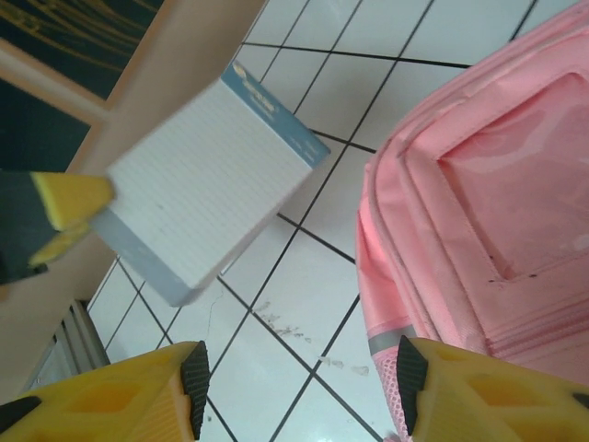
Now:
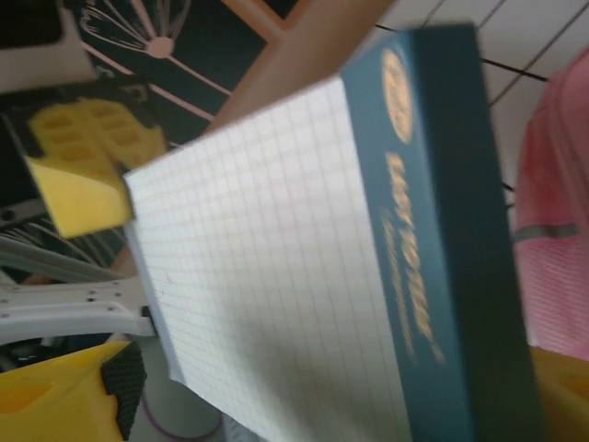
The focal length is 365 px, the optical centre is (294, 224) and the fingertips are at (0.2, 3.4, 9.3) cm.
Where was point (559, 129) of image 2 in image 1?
[380, 225]
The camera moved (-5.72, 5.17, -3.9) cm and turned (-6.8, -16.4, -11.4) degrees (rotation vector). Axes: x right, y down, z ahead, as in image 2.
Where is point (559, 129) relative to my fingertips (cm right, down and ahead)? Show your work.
In image 1: (380, 225)
Lens distortion: small
With the camera's turn undone = (380, 225) rotated by (6.8, 16.4, 11.4) degrees = (504, 209)
Disparity in y = 209 - 129 = 80 px
Pixels from centre = 209 - 224 = -15 px
Depth = (focal length × move down - pixels from centre × move ahead) / disparity = (365 × 5.17 - (-15) × (-3.9)) / 80 = (1887.05 - 58.5) / 80 = 1828.55 / 80 = 22.9 cm
Right of the camera ≈ 16.9 cm
Down from the camera ≈ -6.1 cm
Offset = (right, down, depth) - fingertips = (16.9, -6.1, 22.9) - (0.2, 3.4, 9.3) = (16.7, -9.5, 13.6) cm
Is that point where the fingertips would close? no
